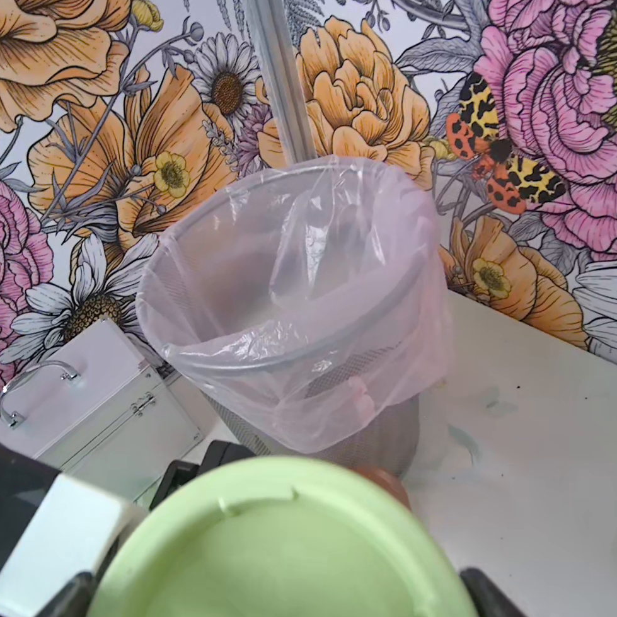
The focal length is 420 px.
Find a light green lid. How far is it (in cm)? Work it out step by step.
Pixel: (280, 591)
Edges: (101, 582), (461, 582)
Span in the image = 461 - 101 = 360 px
Actual span: about 7.0 cm
Distance from the camera = focal length * actual span / span in the image = 420 * 7.0 / 360 = 8.2 cm
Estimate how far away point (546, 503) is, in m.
0.44
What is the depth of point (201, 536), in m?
0.09
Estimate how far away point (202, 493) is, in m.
0.09
